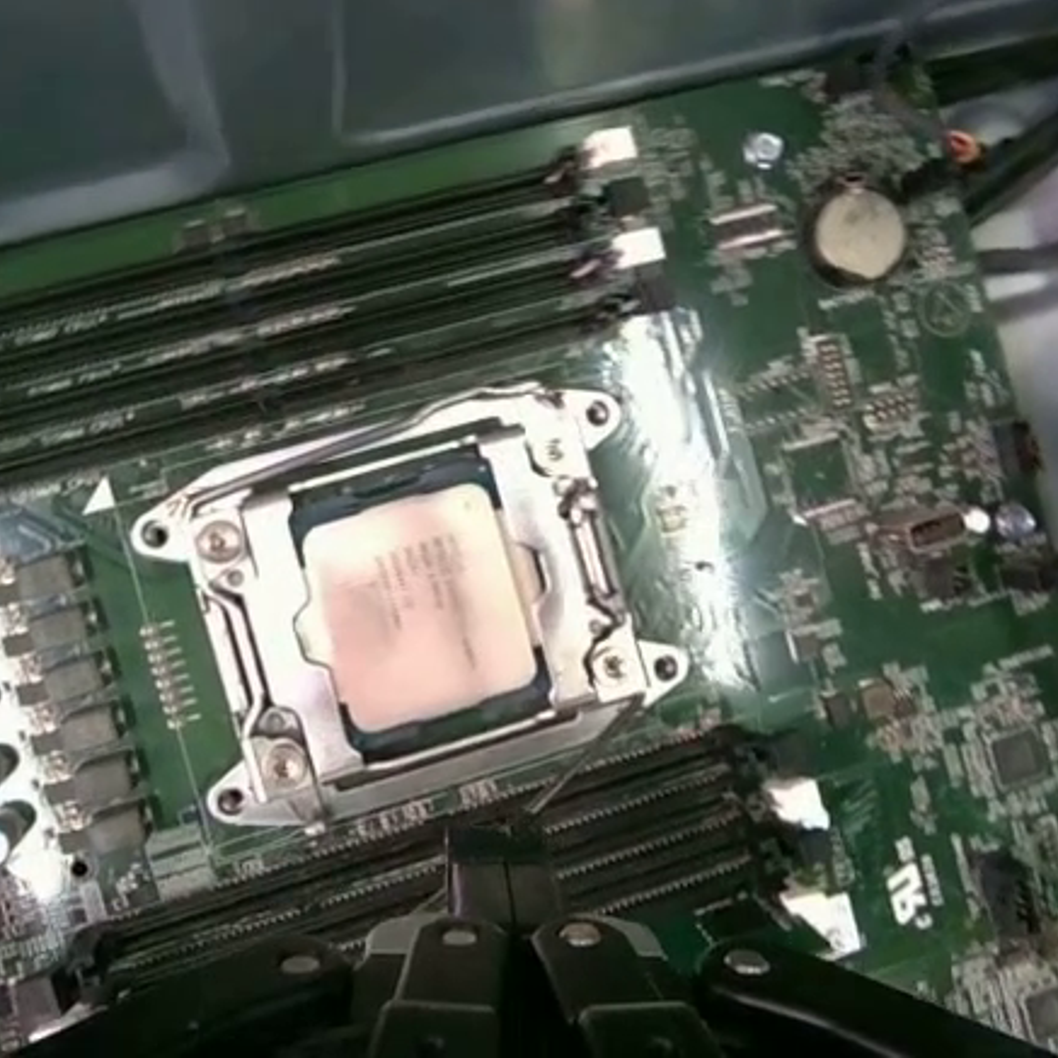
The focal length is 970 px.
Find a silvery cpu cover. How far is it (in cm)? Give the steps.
Pixel: (560, 536)
Opposite edges: (216, 662), (609, 548)
Apparent size = sqrt((609 - 216)^2 + (662 - 548)^2) = 409 px
Physical size ≈ 8.3 cm
Distance from the camera = focal length * physical size / apparent size = 970 * 8.3 / 409 = 19.7 cm
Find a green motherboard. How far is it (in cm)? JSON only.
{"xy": [834, 599], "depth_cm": 21.0}
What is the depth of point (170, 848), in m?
0.192
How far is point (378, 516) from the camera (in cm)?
19.0
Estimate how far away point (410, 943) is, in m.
0.110
